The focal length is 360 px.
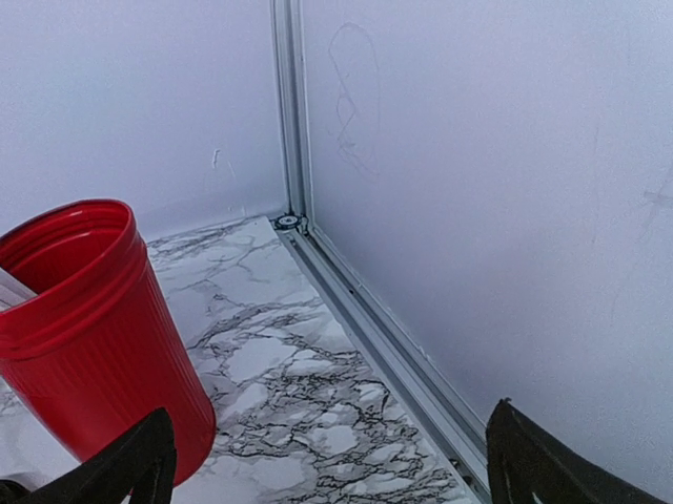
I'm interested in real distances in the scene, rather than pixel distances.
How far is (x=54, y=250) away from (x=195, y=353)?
0.146m

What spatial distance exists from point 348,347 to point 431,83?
0.210m

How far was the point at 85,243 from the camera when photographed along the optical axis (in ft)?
0.624

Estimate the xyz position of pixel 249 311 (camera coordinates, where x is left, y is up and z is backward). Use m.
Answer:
(0.072, -0.058, -0.328)

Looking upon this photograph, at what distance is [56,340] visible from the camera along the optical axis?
10.8 cm

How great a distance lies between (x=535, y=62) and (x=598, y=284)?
0.116m

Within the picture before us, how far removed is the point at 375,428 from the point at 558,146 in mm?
200

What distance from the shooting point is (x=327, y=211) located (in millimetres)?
485

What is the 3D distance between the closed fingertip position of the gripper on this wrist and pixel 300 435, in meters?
0.141

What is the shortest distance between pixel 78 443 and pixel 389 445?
18.1cm

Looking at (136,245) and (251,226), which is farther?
(251,226)

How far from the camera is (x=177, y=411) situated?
17.3 centimetres

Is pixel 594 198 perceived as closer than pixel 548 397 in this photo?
Yes

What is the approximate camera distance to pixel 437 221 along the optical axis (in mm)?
266

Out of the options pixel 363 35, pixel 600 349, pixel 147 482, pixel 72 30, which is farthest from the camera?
pixel 72 30

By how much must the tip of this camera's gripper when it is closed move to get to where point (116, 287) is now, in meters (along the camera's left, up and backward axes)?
(0.087, 0.036, -0.036)

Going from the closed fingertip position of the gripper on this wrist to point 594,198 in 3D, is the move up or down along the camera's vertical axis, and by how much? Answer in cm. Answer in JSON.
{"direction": "up", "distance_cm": 7.6}

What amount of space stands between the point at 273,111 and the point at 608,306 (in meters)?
0.459

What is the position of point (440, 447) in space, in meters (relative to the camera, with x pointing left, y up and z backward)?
(-0.075, -0.132, -0.209)

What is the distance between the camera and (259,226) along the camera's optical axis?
1.559ft

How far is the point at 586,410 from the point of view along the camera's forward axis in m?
0.156

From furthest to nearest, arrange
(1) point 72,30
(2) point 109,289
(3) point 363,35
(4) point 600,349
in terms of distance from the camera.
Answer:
(1) point 72,30
(3) point 363,35
(4) point 600,349
(2) point 109,289

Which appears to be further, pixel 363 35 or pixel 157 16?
pixel 157 16

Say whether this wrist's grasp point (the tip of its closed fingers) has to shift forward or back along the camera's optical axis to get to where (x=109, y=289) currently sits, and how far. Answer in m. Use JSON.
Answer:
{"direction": "forward", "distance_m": 0.033}

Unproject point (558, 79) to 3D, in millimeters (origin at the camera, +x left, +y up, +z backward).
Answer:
(-112, 83, -139)

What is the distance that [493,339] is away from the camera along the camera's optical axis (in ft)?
0.752

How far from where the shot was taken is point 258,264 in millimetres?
398
